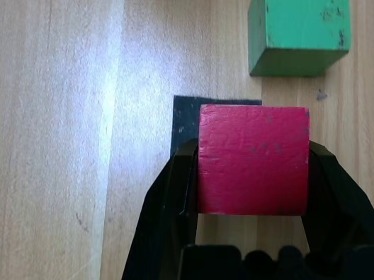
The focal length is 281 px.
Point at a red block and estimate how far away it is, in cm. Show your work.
Position in the image: (253, 159)
Edge pixels: (251, 214), (255, 106)
Span in the image = sqrt((255 - 251)^2 + (214 - 106)^2) = 108 px
Actual span: about 4.1 cm
Depth = focal length * actual span / span in the image = 281 * 4.1 / 108 = 10.7 cm
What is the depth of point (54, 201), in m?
0.143
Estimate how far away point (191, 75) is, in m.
0.157
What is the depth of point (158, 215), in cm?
8.1
